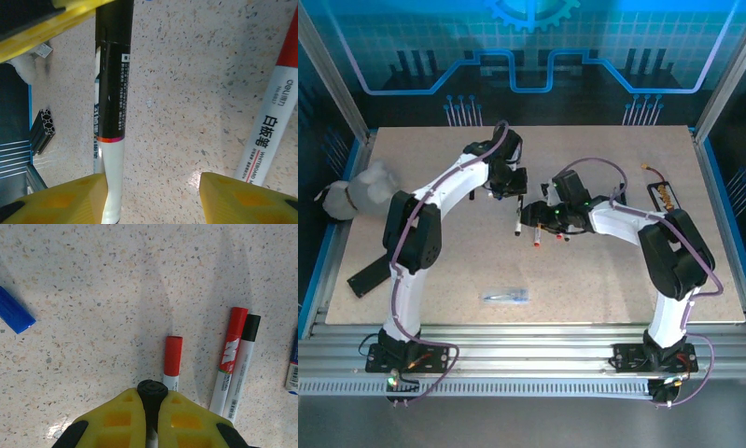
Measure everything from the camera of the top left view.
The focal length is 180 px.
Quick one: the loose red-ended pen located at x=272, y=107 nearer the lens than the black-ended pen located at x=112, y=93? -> No.
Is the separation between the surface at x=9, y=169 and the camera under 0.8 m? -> Yes.
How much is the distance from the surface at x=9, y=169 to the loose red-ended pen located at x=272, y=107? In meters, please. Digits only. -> 0.733
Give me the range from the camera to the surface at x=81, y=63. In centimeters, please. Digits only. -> 28.5
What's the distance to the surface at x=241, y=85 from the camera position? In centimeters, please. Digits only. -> 12.5
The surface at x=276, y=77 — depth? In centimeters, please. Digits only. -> 9.9
